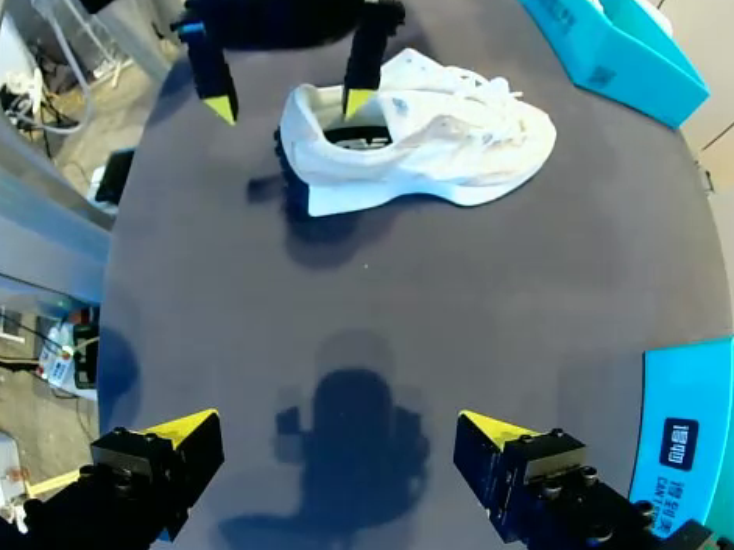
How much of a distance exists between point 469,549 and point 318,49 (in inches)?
25.21

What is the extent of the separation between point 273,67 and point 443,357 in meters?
0.419

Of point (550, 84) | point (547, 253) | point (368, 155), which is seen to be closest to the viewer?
point (368, 155)

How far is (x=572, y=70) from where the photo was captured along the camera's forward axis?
38.8 cm

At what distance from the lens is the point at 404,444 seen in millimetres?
264

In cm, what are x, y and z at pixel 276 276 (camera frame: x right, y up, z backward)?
(-8.5, -0.1, -30.0)

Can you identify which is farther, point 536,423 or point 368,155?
point 536,423

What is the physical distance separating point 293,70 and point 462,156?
270 millimetres

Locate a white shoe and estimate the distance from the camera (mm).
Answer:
(443, 148), 247 mm

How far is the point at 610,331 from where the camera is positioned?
291mm

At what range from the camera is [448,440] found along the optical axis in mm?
265

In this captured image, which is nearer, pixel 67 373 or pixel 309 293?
pixel 309 293

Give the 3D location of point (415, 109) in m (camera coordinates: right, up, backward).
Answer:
(0.042, 0.138, -0.248)

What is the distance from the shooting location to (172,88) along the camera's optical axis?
371 millimetres

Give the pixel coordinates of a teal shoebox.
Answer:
(606,31)

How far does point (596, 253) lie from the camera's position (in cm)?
31.3

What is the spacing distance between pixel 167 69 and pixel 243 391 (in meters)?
1.501

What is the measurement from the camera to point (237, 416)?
0.266 m

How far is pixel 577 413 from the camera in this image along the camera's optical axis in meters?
0.269
